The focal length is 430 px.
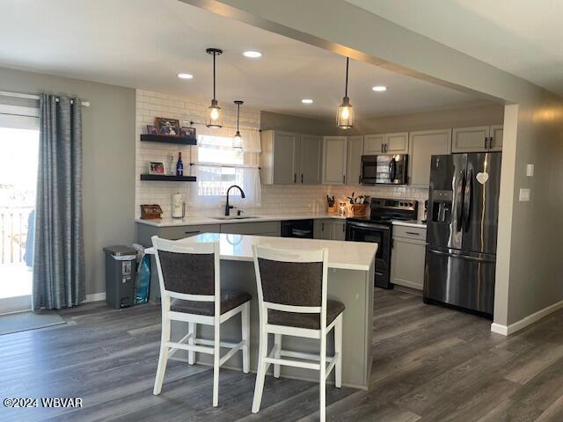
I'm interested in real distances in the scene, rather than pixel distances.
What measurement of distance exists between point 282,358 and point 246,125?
3742mm

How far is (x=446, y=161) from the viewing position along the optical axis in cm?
478

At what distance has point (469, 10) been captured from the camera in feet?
8.02

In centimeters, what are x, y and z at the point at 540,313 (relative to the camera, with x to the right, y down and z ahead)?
(276, 109, 461)

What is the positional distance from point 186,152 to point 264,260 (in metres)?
3.32

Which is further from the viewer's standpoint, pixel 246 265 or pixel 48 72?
pixel 48 72

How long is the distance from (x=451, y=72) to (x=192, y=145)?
10.8 feet

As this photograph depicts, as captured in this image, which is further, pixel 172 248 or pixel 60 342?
pixel 60 342

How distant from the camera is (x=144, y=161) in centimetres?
509

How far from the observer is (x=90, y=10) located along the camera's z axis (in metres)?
2.65

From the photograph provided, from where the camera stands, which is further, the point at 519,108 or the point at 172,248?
the point at 519,108

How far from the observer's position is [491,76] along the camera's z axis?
3.55 metres

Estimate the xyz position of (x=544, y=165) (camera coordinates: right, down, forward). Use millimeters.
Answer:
(2683, -463, 4418)

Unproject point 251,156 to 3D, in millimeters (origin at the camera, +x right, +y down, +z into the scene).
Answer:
(-428, -763, 6098)

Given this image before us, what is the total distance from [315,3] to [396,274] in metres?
4.07

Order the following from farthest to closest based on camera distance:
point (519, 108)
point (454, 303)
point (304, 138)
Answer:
1. point (304, 138)
2. point (454, 303)
3. point (519, 108)

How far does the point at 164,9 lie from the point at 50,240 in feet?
9.33

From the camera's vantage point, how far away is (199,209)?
18.4ft

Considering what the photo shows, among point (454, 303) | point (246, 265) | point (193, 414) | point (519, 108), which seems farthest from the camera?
point (454, 303)

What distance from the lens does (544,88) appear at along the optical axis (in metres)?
4.26

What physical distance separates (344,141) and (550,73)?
10.2 ft

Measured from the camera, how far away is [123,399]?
2697mm

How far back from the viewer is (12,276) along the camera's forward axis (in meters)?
4.49
